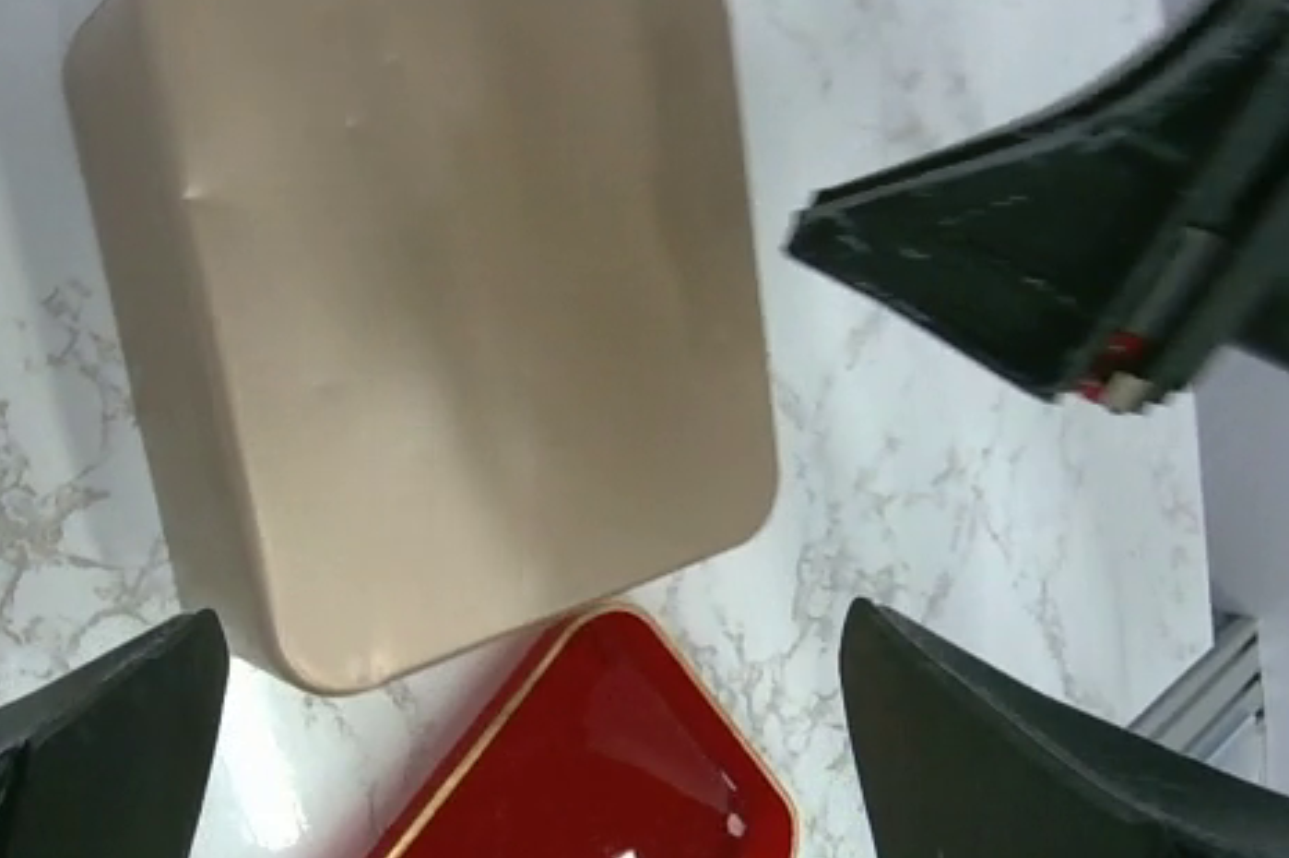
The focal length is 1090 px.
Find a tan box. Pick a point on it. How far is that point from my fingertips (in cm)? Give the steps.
Where the fingertips would meet: pixel (526, 633), depth ≈ 14.9 cm
Tan box: pixel (421, 208), depth ≈ 27.1 cm
Forward = object depth - fingertip depth = 27.1 - 14.9 = 12.2 cm
Right of the fingertips ≈ -2.8 cm
Down from the fingertips ≈ -9.0 cm
Distance = √(forward² + right² + down²) = √(12.2² + (-2.8)² + (-9.0)²) = 15.4 cm
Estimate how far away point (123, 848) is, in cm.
11.3
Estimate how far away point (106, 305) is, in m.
0.295
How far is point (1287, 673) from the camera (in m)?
0.760
